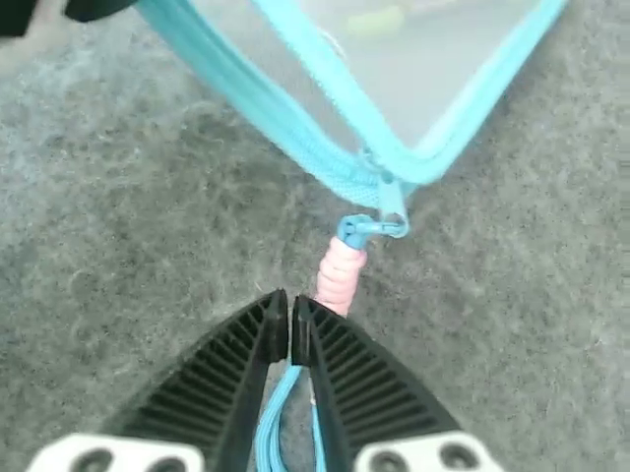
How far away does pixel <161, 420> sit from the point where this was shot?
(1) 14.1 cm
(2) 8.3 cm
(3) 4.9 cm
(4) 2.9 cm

2

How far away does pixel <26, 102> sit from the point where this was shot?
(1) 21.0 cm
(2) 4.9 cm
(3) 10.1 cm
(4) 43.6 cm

1

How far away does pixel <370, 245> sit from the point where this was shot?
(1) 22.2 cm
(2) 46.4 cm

1

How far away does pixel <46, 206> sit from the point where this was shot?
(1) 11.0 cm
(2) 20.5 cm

2

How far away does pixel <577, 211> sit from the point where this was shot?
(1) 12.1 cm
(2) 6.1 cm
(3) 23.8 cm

3

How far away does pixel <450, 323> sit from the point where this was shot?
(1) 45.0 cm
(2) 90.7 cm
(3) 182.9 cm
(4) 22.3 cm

4

